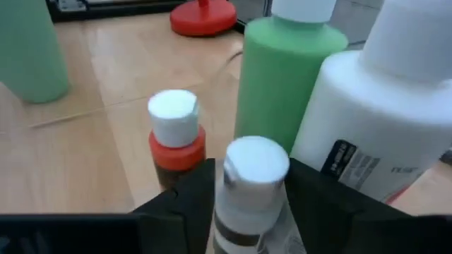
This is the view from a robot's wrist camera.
Input: Calling sorted(objects, key=lambda o: o.y) on pixel coordinates with y pointing down, which is first, the small white-capped paint bottle @ x=255, y=169 or the tall green bottle @ x=284, y=77?
Output: The tall green bottle.
Input: If we cropped this photo down to only its left half, would the tall white bottle @ x=385, y=116 still be in it?
Output: No.
Input: Pulled directly away from the camera, would the small orange-red bottle @ x=175, y=137 lead the way ahead of the tall white bottle @ x=385, y=116?
Output: Yes.
Input: Along the camera's left-right direction, which way would the small orange-red bottle @ x=175, y=137 have to move to get farther from the tall white bottle @ x=385, y=116: left or right?
Output: Left.
Input: After a horizontal flip of the image, would the small orange-red bottle @ x=175, y=137 sit on the right side of the small white-capped paint bottle @ x=255, y=169?
Output: Yes.
Input: If a function returns true when its first argument is farther from the camera, does `check(the tall white bottle @ x=385, y=116, the small orange-red bottle @ x=175, y=137)` return true?
Output: No.
